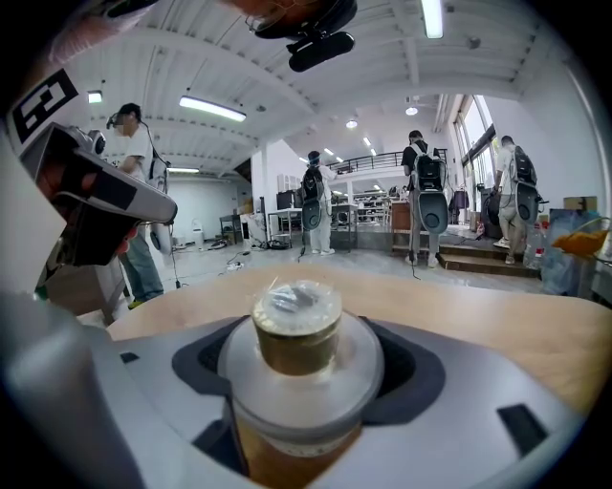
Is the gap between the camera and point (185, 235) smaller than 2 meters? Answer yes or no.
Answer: No.
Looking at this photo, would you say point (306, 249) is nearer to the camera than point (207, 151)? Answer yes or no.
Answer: Yes.
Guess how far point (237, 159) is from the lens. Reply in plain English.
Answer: Looking through the camera, point (237, 159) is about 3.70 meters away.
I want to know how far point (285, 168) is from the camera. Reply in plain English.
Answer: In camera coordinates, point (285, 168) has a depth of 4.37 meters.
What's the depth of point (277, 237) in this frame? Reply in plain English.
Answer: Point (277, 237) is at a depth of 3.18 meters.
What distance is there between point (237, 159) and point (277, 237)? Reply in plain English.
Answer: The distance separating point (237, 159) and point (277, 237) is roughly 2.82 meters.
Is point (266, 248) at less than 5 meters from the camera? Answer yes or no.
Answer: Yes.
